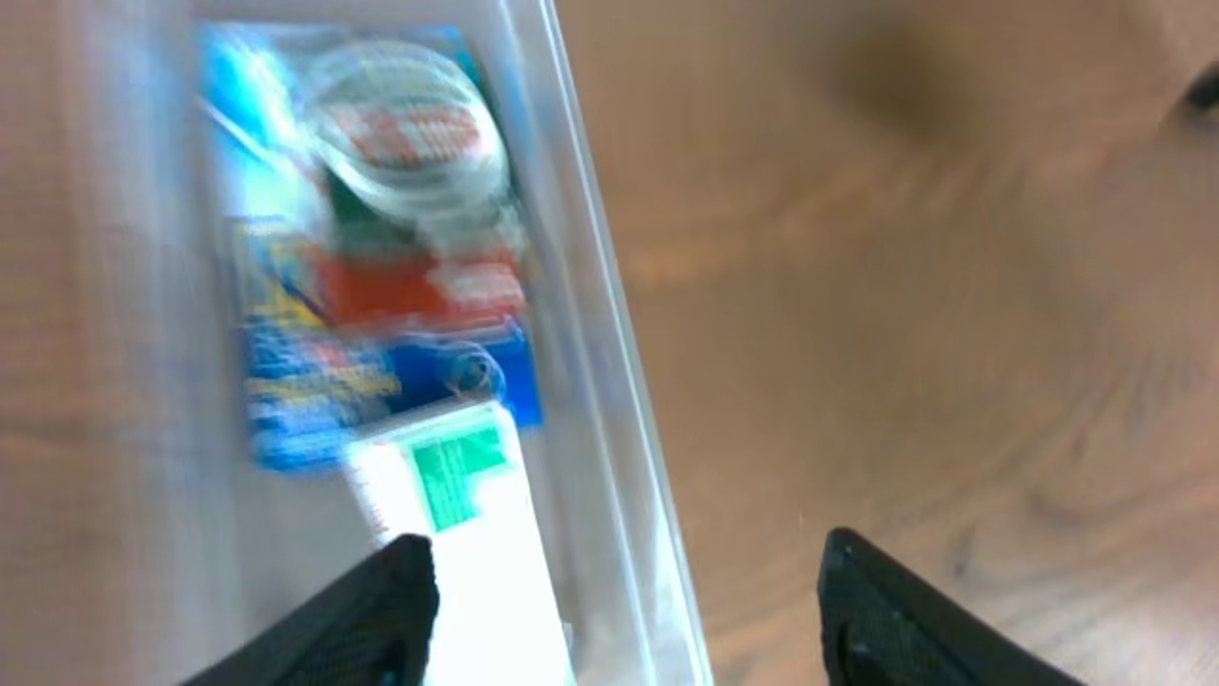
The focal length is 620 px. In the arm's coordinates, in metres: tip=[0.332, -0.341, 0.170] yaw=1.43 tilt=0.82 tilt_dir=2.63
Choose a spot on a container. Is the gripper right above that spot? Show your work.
Container: at (252, 534)
Where the gripper would land: (474, 545)
Error right in the picture ≈ -0.074 m
Error up in the picture ≈ 0.003 m
Picture right, in the arm's axes = (cos(yaw), sin(yaw)) = (cos(1.43), sin(1.43)) = (0.140, 0.990)
Picture up, in the arm's axes = (-sin(yaw), cos(yaw)) = (-0.990, 0.140)
Move = error right * picture right + error up * picture up = -0.074 * (0.140, 0.990) + 0.003 * (-0.990, 0.140) = (-0.013, -0.073) m
Goal = tip + move = (0.332, -0.341) + (-0.013, -0.073) = (0.319, -0.414) m
Length of the move = sqrt((-0.013)^2 + (-0.073)^2) = 0.074 m
Lined up (within 0.02 m)? 0.074 >= 0.02, so no
